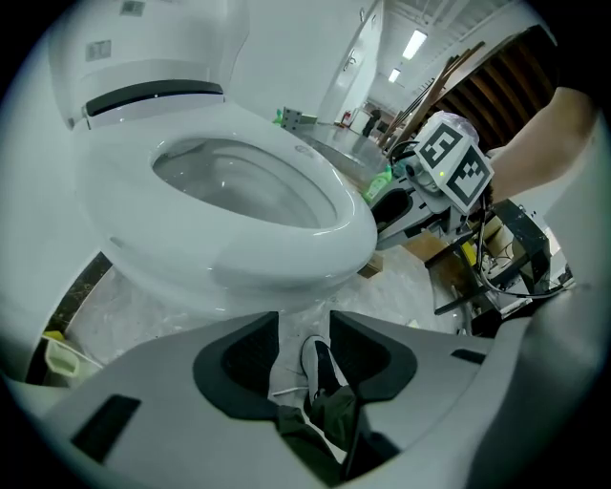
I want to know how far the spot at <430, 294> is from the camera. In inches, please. Estimated at 37.6 inches.
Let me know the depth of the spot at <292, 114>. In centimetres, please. It's 48.2 centimetres away.
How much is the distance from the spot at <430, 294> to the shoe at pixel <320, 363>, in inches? Estimated: 45.2 inches.
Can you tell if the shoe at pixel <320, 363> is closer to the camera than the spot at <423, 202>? No
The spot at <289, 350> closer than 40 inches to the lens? Yes
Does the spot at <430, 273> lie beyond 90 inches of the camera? No
